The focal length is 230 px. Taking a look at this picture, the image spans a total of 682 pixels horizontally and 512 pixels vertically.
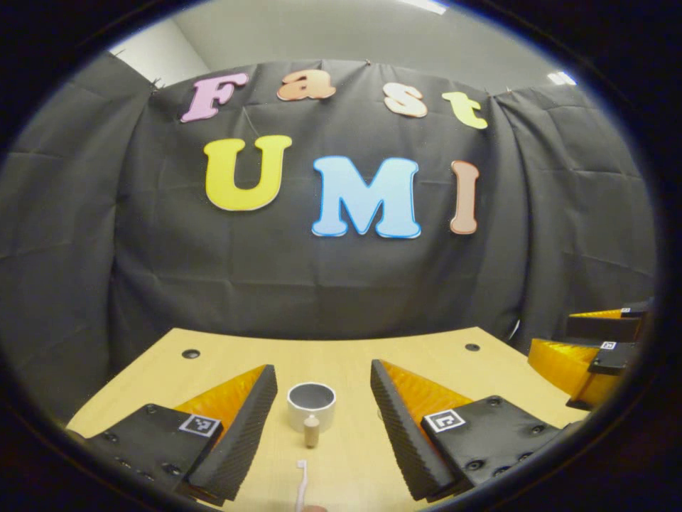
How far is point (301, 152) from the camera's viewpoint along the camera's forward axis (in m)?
0.713

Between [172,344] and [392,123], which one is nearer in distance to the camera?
[172,344]

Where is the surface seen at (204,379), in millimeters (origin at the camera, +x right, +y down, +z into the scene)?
(-326, 346, 404)

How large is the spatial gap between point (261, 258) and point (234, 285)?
15.0cm

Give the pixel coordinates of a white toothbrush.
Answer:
(303, 483)

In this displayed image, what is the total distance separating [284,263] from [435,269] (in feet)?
1.786

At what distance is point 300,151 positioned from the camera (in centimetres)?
71.2

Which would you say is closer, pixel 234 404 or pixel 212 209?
pixel 234 404

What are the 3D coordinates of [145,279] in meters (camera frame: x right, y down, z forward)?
(-0.797, 0.107, 0.673)

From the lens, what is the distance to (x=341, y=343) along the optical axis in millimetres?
679

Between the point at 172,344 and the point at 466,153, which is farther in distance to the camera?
the point at 466,153

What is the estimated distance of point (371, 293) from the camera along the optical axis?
0.795 m

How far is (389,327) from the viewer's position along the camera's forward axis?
81.5cm

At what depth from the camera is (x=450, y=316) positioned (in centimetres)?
81.6

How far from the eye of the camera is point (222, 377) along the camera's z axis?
0.430 m

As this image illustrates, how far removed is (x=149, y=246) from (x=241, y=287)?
17.65 inches

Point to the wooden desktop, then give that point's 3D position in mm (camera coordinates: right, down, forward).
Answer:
[349, 355], at (31, 329, 610)

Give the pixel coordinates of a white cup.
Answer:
(311,406)

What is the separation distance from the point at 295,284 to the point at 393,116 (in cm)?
82.6

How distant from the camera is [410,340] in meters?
0.704
